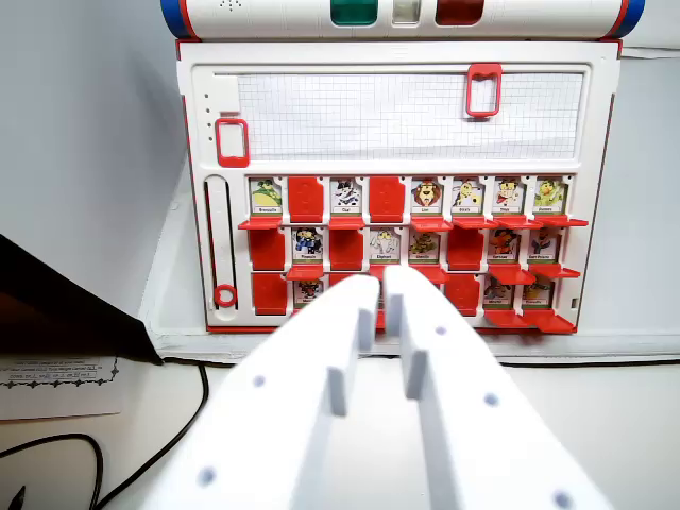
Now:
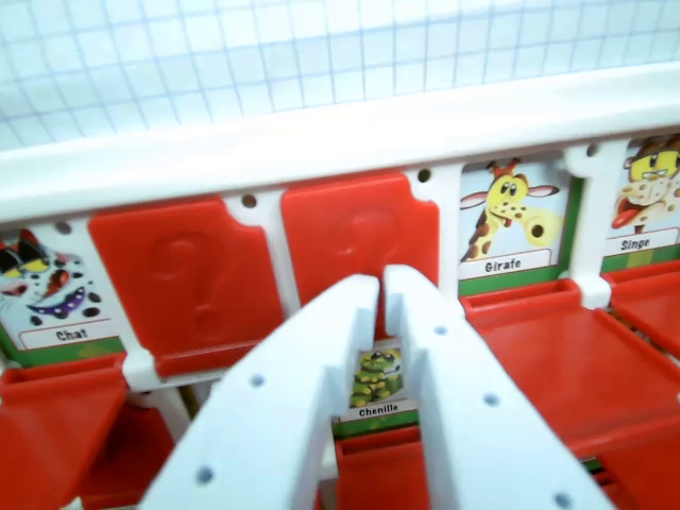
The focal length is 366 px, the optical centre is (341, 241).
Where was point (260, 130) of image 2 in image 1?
[409, 163]
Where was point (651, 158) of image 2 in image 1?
[506, 183]
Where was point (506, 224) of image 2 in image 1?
[465, 197]
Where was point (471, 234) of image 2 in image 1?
[455, 198]
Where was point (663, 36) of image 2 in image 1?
[502, 153]
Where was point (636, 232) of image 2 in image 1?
[504, 205]
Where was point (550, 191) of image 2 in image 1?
[477, 189]
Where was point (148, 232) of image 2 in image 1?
[380, 181]
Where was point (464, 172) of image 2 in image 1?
[454, 180]
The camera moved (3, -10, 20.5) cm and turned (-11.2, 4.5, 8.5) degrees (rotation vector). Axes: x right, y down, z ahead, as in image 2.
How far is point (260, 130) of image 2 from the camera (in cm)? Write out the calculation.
Match in image 1: (409, 163)
Lens distortion: small
Without the rotation = (409, 163) rotated by (11.2, -4.5, -8.5) degrees = (365, 78)
Parallax in x = 365 - 260 = 105 px
Pixels from centre = 365 - 341 = 24 px
Depth = (focal length * move right - pixels from centre * move ahead) / parallax = (366 * 3 - 24 * 20.5) / 105 = (1098 - 492) / 105 = 606 / 105 = 5.8 cm
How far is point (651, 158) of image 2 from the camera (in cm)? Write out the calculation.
Match in image 1: (506, 183)
Lens distortion: small
Without the rotation = (506, 183) rotated by (11.2, -4.5, -8.5) degrees = (465, 87)
Parallax in x = 465 - 651 = -186 px
Pixels from centre = 465 - 341 = 124 px
Depth = (focal length * move right - pixels from centre * move ahead) / parallax = (366 * 3 - 124 * 20.5) / (-186) = (1098 - 2542) / (-186) = -1444 / (-186) = 7.8 cm
